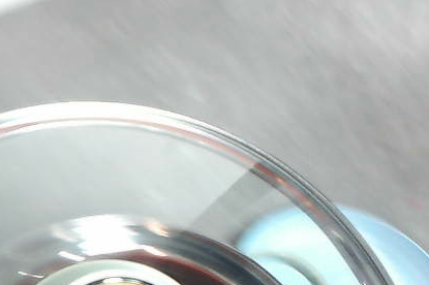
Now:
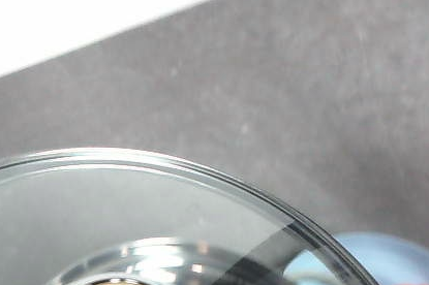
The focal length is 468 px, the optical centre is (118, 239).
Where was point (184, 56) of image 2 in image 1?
[129, 15]
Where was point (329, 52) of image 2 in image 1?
[277, 12]
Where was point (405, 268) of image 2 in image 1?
hidden
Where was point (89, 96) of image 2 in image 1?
[27, 59]
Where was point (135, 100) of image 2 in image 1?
[78, 63]
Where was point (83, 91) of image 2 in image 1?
[20, 53]
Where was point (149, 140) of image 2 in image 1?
hidden
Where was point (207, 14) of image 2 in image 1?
out of view
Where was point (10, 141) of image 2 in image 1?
out of view
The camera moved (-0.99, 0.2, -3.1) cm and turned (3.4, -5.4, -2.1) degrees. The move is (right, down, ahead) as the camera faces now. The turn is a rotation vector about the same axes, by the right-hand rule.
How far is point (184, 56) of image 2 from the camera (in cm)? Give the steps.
Same point in image 1: (129, 15)
Lens distortion: small
Corrected for the turn = (129, 15) rotated by (-3.4, 5.4, 2.1) degrees = (180, 48)
Parallax in y = 48 - 56 = -8 px, too small to triangulate
Estimated depth ~ 70.6 cm
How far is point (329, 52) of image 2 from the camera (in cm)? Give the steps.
Same point in image 1: (277, 12)
Lens distortion: small
Corrected for the turn = (277, 12) rotated by (-3.4, 5.4, 2.1) degrees = (331, 44)
Parallax in y = 44 - 52 = -8 px, too small to triangulate
Estimated depth ~ 69.3 cm
